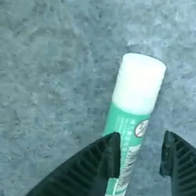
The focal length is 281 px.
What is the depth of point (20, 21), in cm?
12.8
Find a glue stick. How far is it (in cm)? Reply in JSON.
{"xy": [131, 120], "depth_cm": 12.8}
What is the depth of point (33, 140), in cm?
15.2
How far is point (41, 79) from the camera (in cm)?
13.8
